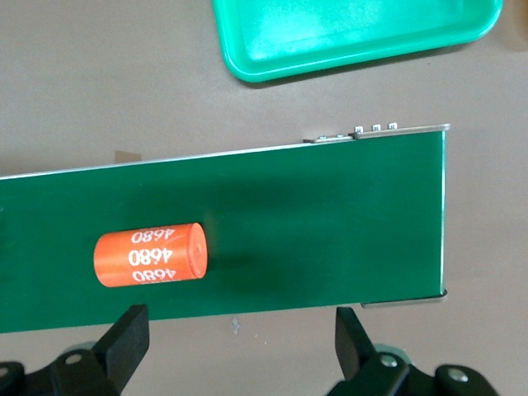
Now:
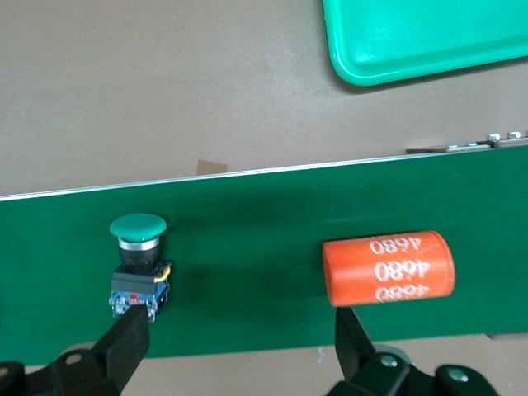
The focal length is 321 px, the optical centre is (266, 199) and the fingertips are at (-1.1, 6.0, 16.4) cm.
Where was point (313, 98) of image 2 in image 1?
[215, 93]
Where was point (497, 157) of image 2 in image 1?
[358, 147]
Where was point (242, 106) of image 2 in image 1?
[153, 101]
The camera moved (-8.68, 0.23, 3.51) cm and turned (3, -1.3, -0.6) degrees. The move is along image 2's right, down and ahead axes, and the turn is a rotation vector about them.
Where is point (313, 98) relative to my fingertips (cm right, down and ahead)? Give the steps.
Match in image 1: (215, 93)
Lens distortion: small
Without the rotation = (215, 93) rotated by (-3, 1.3, 0.6) degrees = (224, 111)
Shift in x = 224 - 313 = -89 px
Pixels from centre = 224 - 266 = -42 px
Depth = (focal length · move right - pixels from centre · move ahead) / shift = (321 · (-8.68) - (-42) · 3.51) / (-89) = (-2786.28 - (-147.42)) / (-89) = -2638.86 / (-89) = 29.7 cm
Right of the camera = (x - centre x) · depth / focal length = (313 - 266) · 29.7 / 321 = 4.3 cm
Down from the camera = (y - centre y) · depth / focal length = (98 - 199) · 29.7 / 321 = -9.3 cm
Offset = (right, down, depth) - fingertips = (4.3, -9.3, 29.7) - (-1.1, 6.0, 16.4) = (5.4, -15.3, 13.3) cm
If I closed now, would that point be between the fingertips? no
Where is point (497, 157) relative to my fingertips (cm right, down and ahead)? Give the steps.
Match in image 1: (358, 147)
Lens distortion: small
Without the rotation = (358, 147) rotated by (-3, 1.3, 0.6) degrees = (366, 165)
Shift in x = 366 - 497 = -131 px
Pixels from centre = 366 - 266 = 100 px
Depth = (focal length · move right - pixels from centre · move ahead) / shift = (321 · (-8.68) - 100 · 3.51) / (-131) = (-2786.28 - 351) / (-131) = -3137.28 / (-131) = 23.9 cm
Right of the camera ≈ 17.4 cm
Down from the camera ≈ -3.2 cm
Offset = (right, down, depth) - fingertips = (17.4, -3.2, 23.9) - (-1.1, 6.0, 16.4) = (18.5, -9.2, 7.5) cm
If I closed now, would that point be between the fingertips? no
